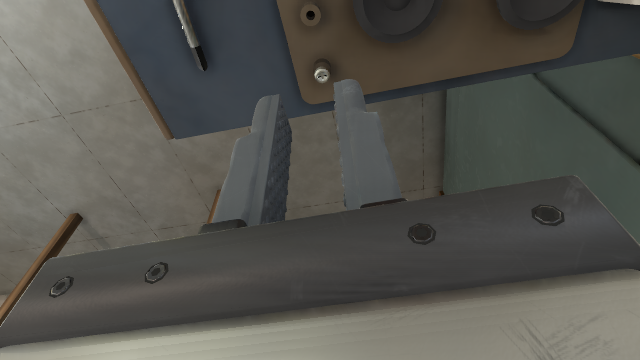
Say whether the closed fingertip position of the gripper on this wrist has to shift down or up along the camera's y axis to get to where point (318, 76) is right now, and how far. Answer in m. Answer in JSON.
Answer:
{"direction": "up", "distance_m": 0.030}

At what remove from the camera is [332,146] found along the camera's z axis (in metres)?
1.300

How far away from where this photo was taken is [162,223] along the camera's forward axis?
5.139 ft

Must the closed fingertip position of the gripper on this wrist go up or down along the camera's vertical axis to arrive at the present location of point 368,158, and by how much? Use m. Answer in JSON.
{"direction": "down", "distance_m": 0.025}

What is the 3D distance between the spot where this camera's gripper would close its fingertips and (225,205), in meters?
0.069

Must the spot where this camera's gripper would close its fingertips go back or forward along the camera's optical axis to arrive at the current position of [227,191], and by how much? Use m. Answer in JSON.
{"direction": "back", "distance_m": 0.048}

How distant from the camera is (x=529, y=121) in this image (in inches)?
24.65

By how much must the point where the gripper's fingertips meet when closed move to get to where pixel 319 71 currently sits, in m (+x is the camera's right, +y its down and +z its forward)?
(0.003, -0.032, 0.049)

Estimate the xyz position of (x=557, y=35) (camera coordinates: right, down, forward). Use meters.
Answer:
(0.139, -0.084, 0.201)

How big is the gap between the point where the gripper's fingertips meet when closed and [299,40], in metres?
0.073

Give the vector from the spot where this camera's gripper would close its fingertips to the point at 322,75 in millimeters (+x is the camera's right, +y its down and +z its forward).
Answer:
(5, -31, 54)

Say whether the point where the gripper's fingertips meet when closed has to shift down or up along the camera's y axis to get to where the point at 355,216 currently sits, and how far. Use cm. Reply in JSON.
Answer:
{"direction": "down", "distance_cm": 3.8}

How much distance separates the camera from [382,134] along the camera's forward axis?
0.107 meters

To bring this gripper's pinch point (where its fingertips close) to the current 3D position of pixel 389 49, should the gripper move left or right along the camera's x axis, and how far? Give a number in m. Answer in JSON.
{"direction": "right", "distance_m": 0.045}

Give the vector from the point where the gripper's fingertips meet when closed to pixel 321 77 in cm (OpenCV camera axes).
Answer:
(0.4, -2.9, 5.4)

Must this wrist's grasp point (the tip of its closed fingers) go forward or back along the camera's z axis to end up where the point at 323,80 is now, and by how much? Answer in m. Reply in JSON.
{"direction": "forward", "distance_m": 0.054}

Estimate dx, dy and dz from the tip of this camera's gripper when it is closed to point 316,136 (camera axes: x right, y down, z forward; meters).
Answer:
(-0.009, -0.130, 1.120)
